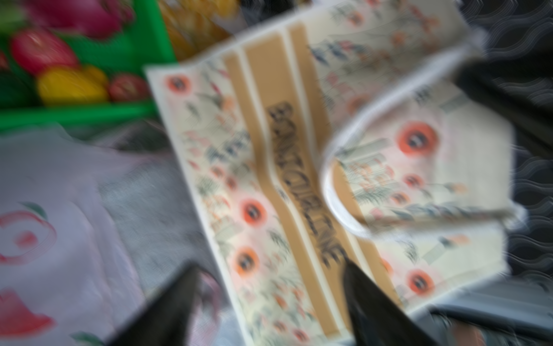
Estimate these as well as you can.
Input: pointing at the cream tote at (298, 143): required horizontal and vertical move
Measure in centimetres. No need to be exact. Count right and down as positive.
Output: (+3, -1)
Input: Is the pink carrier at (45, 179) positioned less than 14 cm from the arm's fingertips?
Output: No.
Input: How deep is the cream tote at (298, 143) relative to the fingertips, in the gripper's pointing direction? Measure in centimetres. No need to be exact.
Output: 14
